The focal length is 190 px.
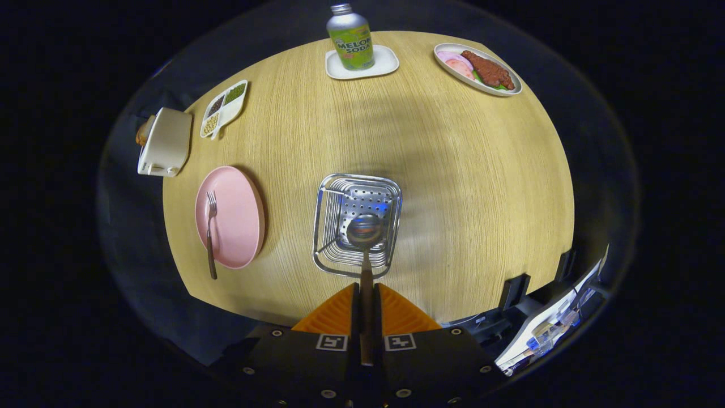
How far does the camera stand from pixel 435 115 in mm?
250

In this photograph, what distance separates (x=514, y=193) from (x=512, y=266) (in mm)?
147

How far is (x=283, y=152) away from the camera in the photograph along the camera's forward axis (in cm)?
27.6

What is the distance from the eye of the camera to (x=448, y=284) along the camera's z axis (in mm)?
255

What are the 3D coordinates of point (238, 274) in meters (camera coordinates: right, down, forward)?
(-0.268, 0.150, 0.295)

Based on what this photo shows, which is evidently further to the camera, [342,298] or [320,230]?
[320,230]

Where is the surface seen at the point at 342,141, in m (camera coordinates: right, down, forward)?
(-0.039, -0.123, 0.266)

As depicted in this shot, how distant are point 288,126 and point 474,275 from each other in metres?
0.43

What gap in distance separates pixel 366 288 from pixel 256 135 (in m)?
0.35

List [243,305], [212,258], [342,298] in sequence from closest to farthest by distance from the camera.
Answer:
[342,298], [212,258], [243,305]

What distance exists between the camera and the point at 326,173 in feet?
0.88

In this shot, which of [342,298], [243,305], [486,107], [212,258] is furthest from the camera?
[243,305]

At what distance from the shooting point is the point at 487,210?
9.70 inches

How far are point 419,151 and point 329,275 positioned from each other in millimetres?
257

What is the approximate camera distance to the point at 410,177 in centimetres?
25.8

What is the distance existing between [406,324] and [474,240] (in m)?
0.22

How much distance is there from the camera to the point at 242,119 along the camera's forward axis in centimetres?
28.5

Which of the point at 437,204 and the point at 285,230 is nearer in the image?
the point at 437,204

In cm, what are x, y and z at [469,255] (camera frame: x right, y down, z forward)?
(15.8, 7.9, 25.1)

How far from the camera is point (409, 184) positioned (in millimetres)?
258

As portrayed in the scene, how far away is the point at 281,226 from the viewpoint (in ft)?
0.92

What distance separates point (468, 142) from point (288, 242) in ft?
1.14

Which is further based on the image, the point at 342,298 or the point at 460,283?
the point at 460,283
